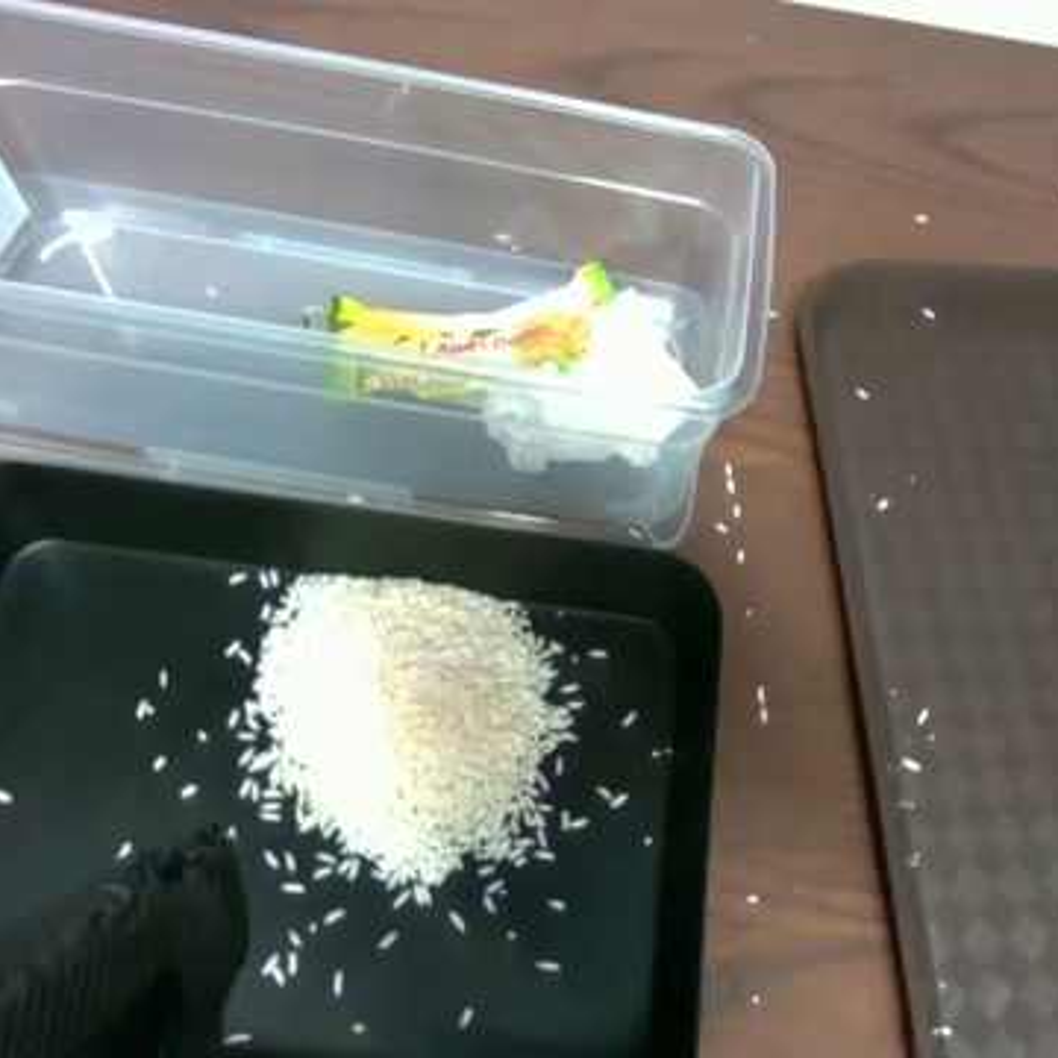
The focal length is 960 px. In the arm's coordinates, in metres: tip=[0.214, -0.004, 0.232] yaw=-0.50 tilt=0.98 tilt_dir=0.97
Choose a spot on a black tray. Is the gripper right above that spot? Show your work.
Black tray: at (54, 592)
Spot straight below the gripper: (538, 1005)
Error right in the image ≈ -0.183 m
Error up in the image ≈ 0.131 m
Image right, in the arm's axes = (cos(yaw), sin(yaw)) = (cos(-0.50), sin(-0.50)) = (0.878, -0.479)
Image up, in the arm's axes = (-sin(yaw), cos(yaw)) = (0.479, 0.878)
Move = error right * image right + error up * image up = -0.183 * (0.878, -0.479) + 0.131 * (0.479, 0.878) = (-0.098, 0.203) m
Goal = tip + move = (0.214, -0.004) + (-0.098, 0.203) = (0.116, 0.199) m
Length of the move = sqrt((-0.098)^2 + 0.203^2) = 0.225 m
Lined up (within 0.02 m)? 0.225 >= 0.02, so no
